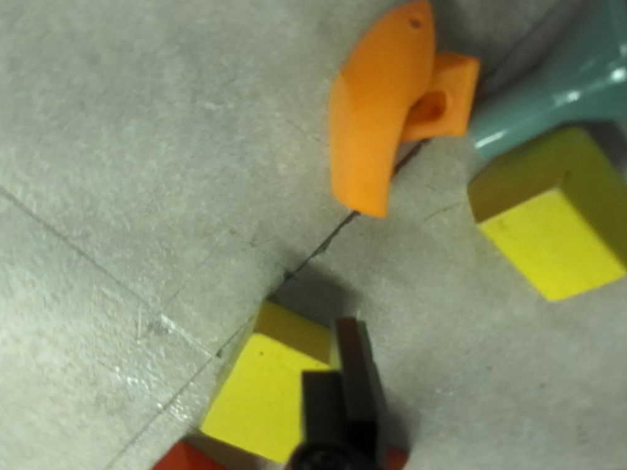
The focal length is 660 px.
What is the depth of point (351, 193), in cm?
20.0
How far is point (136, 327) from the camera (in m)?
0.232
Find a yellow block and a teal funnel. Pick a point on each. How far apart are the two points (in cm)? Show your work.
Yellow block: at (562, 216), depth ≈ 19.0 cm
Teal funnel: at (603, 76), depth ≈ 17.9 cm
Offset in the image plane ≈ 3.7 cm
Depth offset = 19.0 - 17.9 = 1.1 cm
Distance = √(offset in the image plane² + depth offset²) = √(3.7² + 1.1²) = 3.9 cm
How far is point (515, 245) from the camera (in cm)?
20.3
